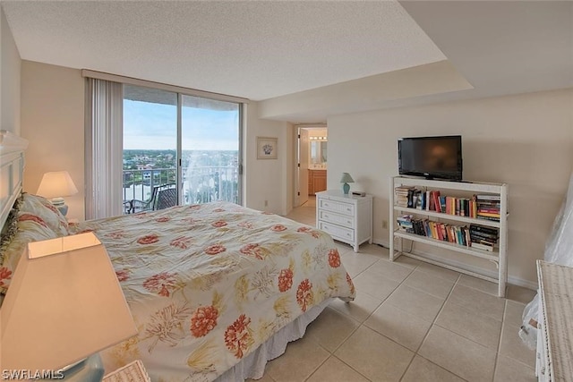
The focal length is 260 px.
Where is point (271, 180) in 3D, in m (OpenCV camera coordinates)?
(-0.30, -0.22, 5.38)

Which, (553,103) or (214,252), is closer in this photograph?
(214,252)

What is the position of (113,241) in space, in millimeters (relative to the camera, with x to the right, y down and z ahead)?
(-1292, 381, 1953)

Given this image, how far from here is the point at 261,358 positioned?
1654mm

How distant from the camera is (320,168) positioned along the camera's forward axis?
8.08 meters

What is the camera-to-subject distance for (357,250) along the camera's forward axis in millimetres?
3621

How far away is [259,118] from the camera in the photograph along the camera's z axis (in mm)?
4945

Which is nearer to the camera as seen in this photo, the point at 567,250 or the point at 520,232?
the point at 567,250

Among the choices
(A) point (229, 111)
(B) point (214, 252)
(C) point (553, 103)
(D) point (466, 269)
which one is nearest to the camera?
(B) point (214, 252)

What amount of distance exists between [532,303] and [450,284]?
0.69 m

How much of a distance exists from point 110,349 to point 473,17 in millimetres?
2211

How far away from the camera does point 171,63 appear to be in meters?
2.82

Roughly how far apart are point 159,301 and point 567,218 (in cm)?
309

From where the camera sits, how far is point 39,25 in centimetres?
200

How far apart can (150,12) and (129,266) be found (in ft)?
5.57

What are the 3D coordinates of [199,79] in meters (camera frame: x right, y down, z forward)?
(-1.13, -1.45, 3.39)

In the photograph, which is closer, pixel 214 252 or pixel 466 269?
pixel 214 252

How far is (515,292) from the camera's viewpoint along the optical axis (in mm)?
2584

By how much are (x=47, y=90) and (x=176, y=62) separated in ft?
4.99

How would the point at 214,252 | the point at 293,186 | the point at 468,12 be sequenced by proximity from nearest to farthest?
the point at 468,12 < the point at 214,252 < the point at 293,186

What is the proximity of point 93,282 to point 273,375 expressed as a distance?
4.48 ft

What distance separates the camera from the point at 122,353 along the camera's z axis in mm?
1136

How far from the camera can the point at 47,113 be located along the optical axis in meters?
2.92
